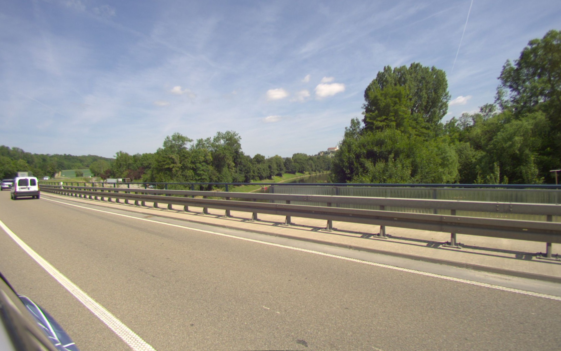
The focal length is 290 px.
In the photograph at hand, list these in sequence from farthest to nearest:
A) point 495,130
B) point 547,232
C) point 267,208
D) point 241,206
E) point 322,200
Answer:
1. point 495,130
2. point 241,206
3. point 267,208
4. point 322,200
5. point 547,232

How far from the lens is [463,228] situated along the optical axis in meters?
5.03

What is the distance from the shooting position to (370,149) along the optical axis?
1041 inches

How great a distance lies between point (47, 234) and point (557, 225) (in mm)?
11296

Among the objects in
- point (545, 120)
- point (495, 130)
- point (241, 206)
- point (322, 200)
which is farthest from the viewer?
point (495, 130)

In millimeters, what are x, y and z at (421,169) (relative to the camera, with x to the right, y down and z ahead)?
(12739, -399, 25577)

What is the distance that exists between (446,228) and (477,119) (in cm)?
5087

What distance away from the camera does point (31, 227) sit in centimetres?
951

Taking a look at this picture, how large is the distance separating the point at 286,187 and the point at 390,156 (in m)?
18.9

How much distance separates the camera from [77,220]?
1086 centimetres

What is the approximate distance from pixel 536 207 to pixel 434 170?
81.5ft

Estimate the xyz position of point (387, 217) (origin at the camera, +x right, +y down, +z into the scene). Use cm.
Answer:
(226, 85, 591)

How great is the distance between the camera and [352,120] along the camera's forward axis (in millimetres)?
43166

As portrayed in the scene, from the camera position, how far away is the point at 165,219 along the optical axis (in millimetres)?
10698

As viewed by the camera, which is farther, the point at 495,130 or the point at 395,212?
the point at 495,130

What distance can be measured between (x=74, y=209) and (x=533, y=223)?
59.2 ft

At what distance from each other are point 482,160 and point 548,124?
7769mm

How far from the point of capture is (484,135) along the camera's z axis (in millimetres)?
44842

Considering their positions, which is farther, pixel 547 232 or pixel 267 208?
pixel 267 208

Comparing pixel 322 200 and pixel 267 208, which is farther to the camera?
pixel 267 208

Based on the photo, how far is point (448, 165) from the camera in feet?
129

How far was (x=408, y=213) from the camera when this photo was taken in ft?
18.3

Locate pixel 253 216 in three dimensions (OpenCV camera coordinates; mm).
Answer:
(-680, 1220, 8837)
